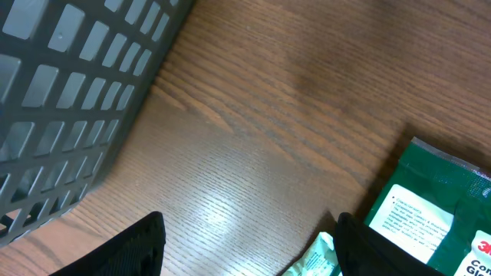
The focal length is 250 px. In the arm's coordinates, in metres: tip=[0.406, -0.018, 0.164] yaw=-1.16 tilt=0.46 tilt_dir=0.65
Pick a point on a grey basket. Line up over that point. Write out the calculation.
Grey basket: at (84, 47)
Where the gripper would land: (265, 168)
Error right in the image ~ -0.109 m
Error up in the image ~ 0.089 m
Image right, in the arm's axes = (cos(yaw), sin(yaw)) = (cos(-1.16), sin(-1.16)) = (0.399, -0.917)
Image up, in the arm's axes = (-sin(yaw), cos(yaw)) = (0.917, 0.399)
Move = error right * image right + error up * image up = -0.109 * (0.399, -0.917) + 0.089 * (0.917, 0.399) = (0.038, 0.135) m
Target = tip + move = (0.406, -0.018) + (0.038, 0.135) = (0.444, 0.117) m
Length of the move = sqrt(0.038**2 + 0.135**2) = 0.140 m
Lined up to begin with (within 0.02 m)? 0.140 >= 0.02, so no
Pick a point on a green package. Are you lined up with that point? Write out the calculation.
Green package: at (430, 213)
Where the gripper would land: (265, 168)
Error right in the image ~ 0.141 m
Error up in the image ~ -0.029 m
Image right, in the arm's axes = (cos(yaw), sin(yaw)) = (cos(-1.16), sin(-1.16)) = (0.399, -0.917)
Image up, in the arm's axes = (-sin(yaw), cos(yaw)) = (0.917, 0.399)
Move = error right * image right + error up * image up = 0.141 * (0.399, -0.917) + (-0.029) * (0.917, 0.399) = (0.030, -0.141) m
Target = tip + move = (0.406, -0.018) + (0.030, -0.141) = (0.436, -0.159) m
Length of the move = sqrt(0.030**2 + (-0.141)**2) = 0.144 m
Lined up (within 0.02 m)? 0.144 >= 0.02, so no
